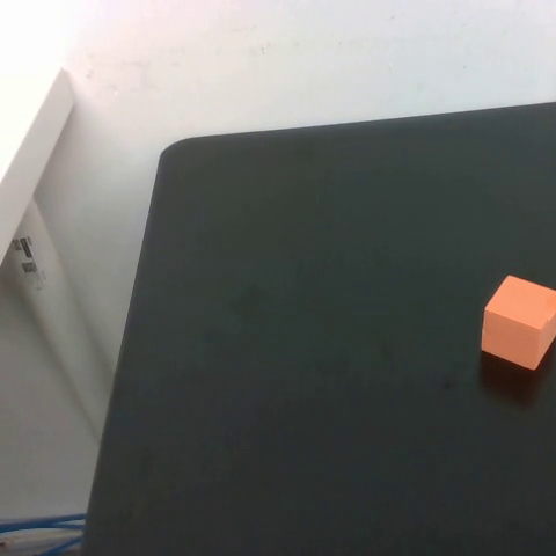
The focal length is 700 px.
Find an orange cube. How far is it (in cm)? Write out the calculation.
Pixel: (522, 321)
Edges: (506, 361), (533, 283)
Apparent span = sqrt((533 - 506)^2 + (361 - 283)^2) = 83 px
Real span: about 5.1 cm
Distance = focal length * real span / apparent span = 700 * 5.1 / 83 = 43.0 cm
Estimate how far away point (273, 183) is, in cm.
59.9
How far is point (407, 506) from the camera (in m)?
0.366
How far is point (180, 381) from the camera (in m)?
0.437
